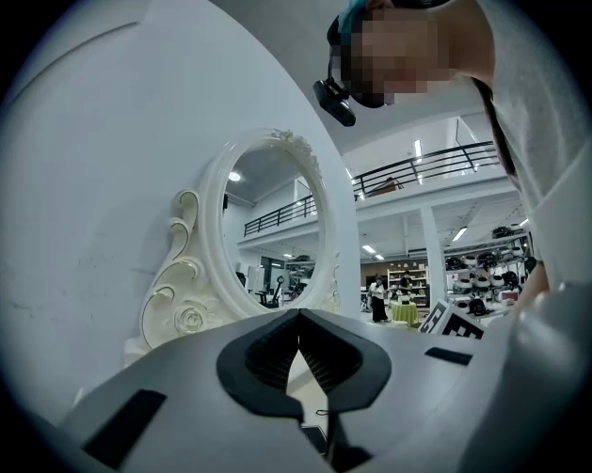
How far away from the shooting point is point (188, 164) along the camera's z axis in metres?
0.242

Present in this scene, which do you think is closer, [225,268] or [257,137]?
[225,268]

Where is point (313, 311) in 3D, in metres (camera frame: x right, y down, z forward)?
(0.014, 0.058, 0.101)

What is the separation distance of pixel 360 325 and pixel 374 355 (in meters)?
0.029

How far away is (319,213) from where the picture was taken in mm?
646

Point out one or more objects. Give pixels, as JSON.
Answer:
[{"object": "railed balcony", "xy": [424, 168]}]

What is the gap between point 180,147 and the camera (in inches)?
9.03

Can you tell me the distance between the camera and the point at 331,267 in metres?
0.602

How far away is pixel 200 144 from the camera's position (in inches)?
10.32

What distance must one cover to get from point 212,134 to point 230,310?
0.422m

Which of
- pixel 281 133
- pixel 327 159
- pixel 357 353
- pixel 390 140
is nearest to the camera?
pixel 357 353

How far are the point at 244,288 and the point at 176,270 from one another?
14.6 centimetres

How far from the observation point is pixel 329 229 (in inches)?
25.06

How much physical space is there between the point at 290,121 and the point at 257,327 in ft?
2.611

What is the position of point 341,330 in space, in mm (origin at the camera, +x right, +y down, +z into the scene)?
(25, 53, 69)

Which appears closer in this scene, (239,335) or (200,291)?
(239,335)

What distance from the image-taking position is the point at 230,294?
0.263 m

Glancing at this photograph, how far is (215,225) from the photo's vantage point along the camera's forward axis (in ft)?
0.867
